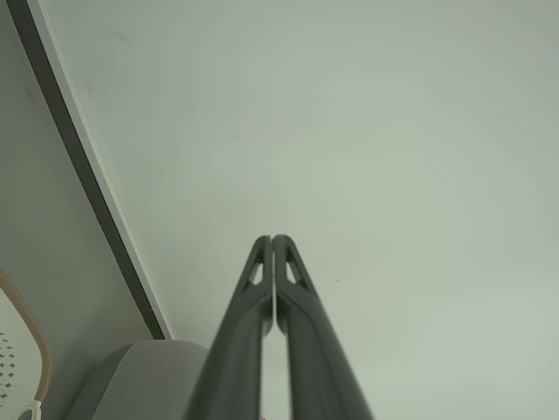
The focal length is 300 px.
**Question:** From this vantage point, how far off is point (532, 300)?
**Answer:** Looking through the camera, point (532, 300) is about 80.3cm away.

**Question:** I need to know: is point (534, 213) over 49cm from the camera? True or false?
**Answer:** True

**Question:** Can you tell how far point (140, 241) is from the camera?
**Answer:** Measured from the camera, point (140, 241) is 76.6cm away.

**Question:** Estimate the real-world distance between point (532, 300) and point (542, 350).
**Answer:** A straight line from point (532, 300) to point (542, 350) would be 25.5cm long.

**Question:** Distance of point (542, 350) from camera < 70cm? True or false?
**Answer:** False

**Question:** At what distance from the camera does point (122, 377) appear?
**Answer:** The estimated depth of point (122, 377) from the camera is 60.4cm.

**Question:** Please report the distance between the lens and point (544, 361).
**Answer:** Point (544, 361) sits 93.2cm from the camera.

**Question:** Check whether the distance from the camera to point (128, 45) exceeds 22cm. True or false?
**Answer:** True

